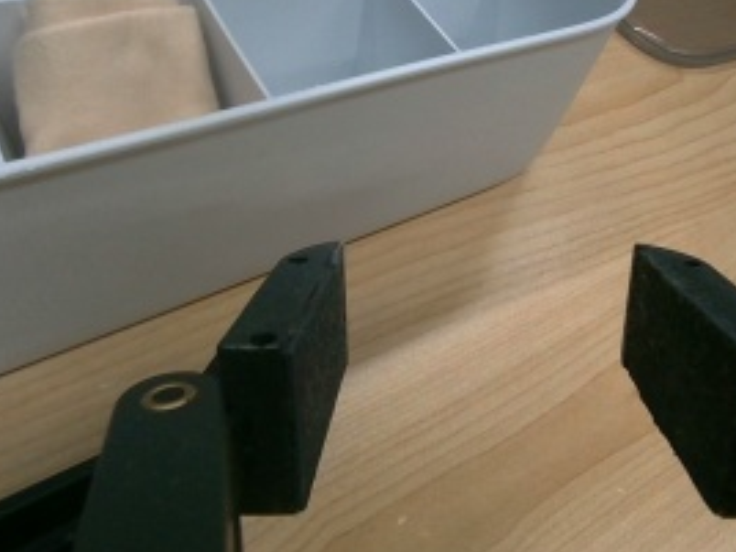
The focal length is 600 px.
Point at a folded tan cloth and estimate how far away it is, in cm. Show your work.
Location: (111, 56)
Endpoints: (15, 73), (199, 30)
Size in the image = √((199 - 15)² + (73 - 30)²) = 189 px
True size ≈ 4.7 cm
Depth = focal length × true size / size in the image = 600 × 4.7 / 189 = 14.9 cm
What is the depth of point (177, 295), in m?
0.166
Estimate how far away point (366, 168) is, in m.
0.164
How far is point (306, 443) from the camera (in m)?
0.076
